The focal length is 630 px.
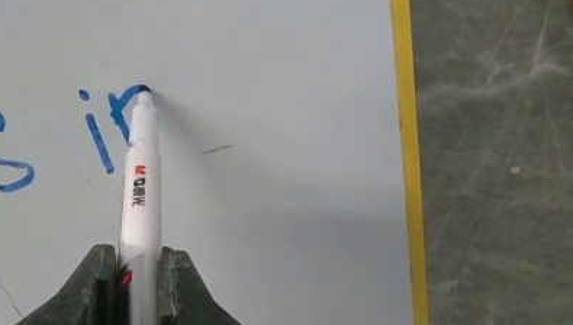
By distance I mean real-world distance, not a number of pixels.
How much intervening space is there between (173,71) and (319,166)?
0.209ft

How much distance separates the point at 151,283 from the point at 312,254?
4.71 inches

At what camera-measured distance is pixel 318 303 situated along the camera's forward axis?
0.256m

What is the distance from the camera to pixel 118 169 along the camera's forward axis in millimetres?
204

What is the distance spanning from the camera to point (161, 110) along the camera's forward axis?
20.1 centimetres

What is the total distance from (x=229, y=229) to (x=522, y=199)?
226 millimetres

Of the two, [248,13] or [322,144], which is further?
[322,144]

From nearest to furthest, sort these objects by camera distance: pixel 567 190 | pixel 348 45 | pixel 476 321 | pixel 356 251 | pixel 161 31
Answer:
pixel 161 31 → pixel 348 45 → pixel 356 251 → pixel 476 321 → pixel 567 190

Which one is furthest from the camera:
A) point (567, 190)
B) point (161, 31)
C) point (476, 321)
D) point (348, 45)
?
point (567, 190)

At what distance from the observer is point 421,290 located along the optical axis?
0.269 metres

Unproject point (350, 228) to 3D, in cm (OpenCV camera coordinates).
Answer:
(2.3, 2.5, 24.4)

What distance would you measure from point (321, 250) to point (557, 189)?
0.210 m

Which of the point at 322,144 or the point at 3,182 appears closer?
the point at 3,182

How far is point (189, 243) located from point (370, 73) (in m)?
0.086

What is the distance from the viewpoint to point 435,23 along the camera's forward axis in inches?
17.20

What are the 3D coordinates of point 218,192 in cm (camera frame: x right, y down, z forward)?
(-2.4, 1.0, 22.0)

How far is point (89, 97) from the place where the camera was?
0.627 feet

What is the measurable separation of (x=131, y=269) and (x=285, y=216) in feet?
0.341

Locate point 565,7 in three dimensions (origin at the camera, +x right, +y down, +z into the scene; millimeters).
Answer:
(176, -99, 450)

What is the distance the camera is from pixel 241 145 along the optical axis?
0.215 meters

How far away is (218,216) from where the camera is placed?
0.735 feet

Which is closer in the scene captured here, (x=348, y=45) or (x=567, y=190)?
(x=348, y=45)

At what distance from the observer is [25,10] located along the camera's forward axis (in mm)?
174
